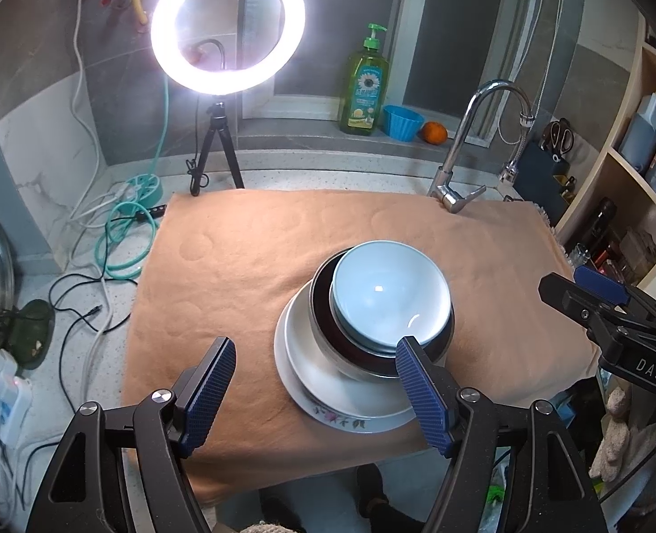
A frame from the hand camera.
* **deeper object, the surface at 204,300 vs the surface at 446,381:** The surface at 204,300.
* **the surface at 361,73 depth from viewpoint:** 48.3 centimeters.
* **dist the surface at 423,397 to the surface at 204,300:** 31.4 centimeters.
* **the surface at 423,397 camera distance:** 8.4 centimeters.
